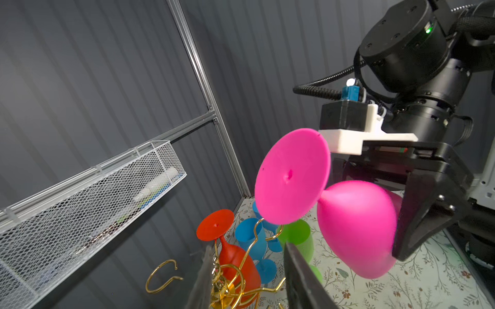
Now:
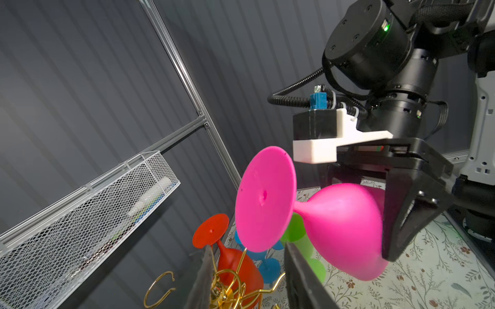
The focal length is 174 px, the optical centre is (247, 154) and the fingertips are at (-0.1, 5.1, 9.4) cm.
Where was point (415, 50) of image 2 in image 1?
[451, 60]
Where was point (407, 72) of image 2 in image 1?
[439, 80]
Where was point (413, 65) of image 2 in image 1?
[446, 74]
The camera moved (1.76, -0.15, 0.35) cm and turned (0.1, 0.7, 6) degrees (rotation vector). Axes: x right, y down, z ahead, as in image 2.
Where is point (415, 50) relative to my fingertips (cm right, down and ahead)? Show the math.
Match in image 1: (451, 60)
Lens distortion: small, but non-square pixels can throw off triangulation
Depth by eye ≈ 18.2 cm
Right of the camera ≈ 17.6 cm
Down from the camera ≈ -10.2 cm
From the fingertips = (right, down, depth) - fingertips = (17.6, -10.2, 18.2) - (-0.1, 5.1, 9.4) = (17.7, -15.3, 8.8) cm
Between the fingers? no
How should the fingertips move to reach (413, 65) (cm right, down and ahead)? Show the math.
Match in image 1: (446, 74)
Lens distortion: small, but non-square pixels can throw off triangulation
Depth by eye ≈ 18.0 cm
Right of the camera ≈ 17.2 cm
Down from the camera ≈ -8.7 cm
From the fingertips = (right, down, depth) - fingertips = (17.2, -8.7, 18.0) - (-0.1, 5.1, 9.4) = (17.3, -13.8, 8.6) cm
Between the fingers? no
